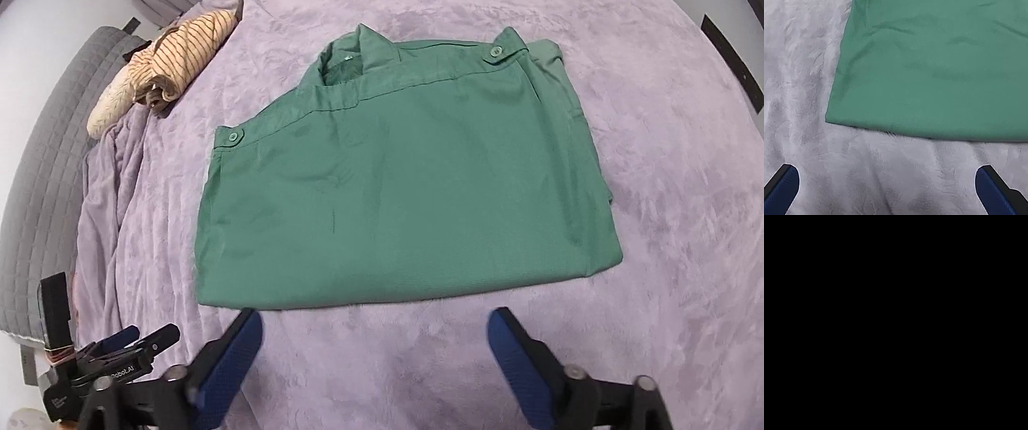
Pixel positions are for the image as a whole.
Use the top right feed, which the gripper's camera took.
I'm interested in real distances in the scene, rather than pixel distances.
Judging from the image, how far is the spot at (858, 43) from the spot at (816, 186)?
0.173 metres
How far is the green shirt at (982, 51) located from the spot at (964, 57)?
0.028 metres
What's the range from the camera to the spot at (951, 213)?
0.213 metres
